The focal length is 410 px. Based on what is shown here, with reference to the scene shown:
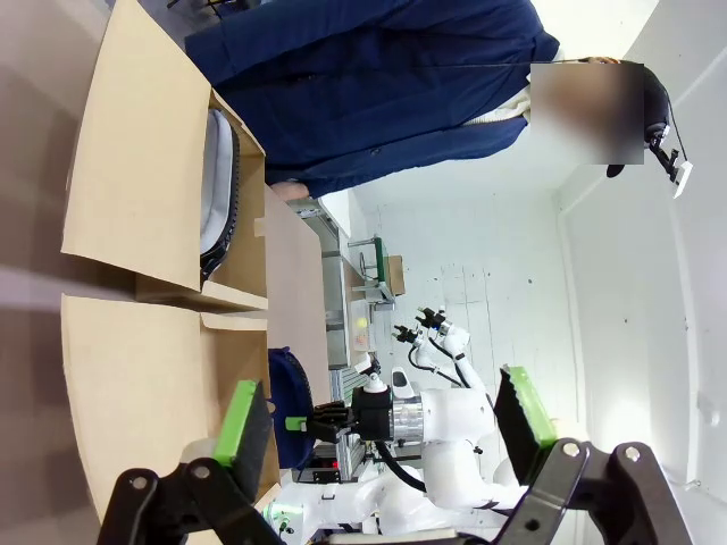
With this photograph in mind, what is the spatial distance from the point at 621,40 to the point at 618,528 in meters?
2.90

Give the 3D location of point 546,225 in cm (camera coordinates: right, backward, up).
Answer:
(173.7, -361.9, 50.4)

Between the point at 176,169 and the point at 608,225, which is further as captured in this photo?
the point at 608,225

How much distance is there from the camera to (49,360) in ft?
0.86

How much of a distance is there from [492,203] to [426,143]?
3153 mm

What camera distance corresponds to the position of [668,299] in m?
2.00

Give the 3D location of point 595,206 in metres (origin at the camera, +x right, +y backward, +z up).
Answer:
(1.847, -2.885, 0.577)

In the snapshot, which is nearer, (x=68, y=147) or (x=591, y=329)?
(x=68, y=147)

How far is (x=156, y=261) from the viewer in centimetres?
30.4

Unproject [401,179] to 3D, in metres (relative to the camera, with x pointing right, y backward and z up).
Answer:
(0.332, -3.515, 0.861)

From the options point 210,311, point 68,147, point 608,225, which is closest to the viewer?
point 68,147

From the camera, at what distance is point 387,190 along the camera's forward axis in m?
3.66

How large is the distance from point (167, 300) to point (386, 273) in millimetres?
1898

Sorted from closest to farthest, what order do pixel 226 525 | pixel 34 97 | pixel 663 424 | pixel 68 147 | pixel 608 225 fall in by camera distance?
pixel 226 525 → pixel 34 97 → pixel 68 147 → pixel 663 424 → pixel 608 225

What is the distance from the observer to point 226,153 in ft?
1.44

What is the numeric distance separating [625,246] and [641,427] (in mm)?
1266

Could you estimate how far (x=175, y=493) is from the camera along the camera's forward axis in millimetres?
89

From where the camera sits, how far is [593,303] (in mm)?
3031

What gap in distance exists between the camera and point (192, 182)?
37.6 cm

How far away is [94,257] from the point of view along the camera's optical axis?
0.744ft

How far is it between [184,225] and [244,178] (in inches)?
10.15

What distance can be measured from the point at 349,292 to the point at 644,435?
2.19 meters
